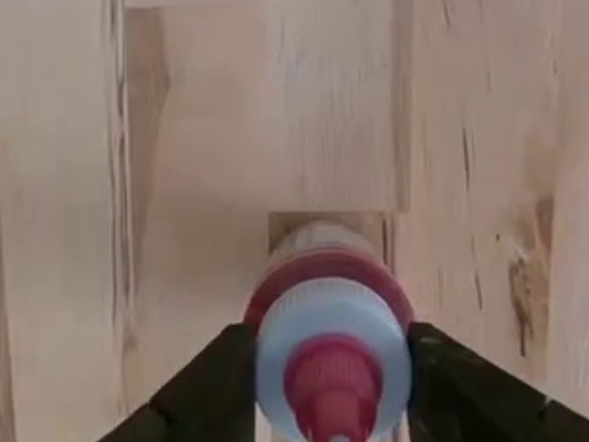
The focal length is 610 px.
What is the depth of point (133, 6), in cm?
18.6
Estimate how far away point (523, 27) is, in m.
0.179
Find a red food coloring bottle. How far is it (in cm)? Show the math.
Location: (327, 352)
Opposite edges: (257, 345), (404, 345)
Apparent span = 404 − 257 = 147 px
Real span ≈ 2.3 cm
Depth = focal length × real span ÷ apparent span = 610 × 2.3 ÷ 147 = 9.5 cm
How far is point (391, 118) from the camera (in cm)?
18.4
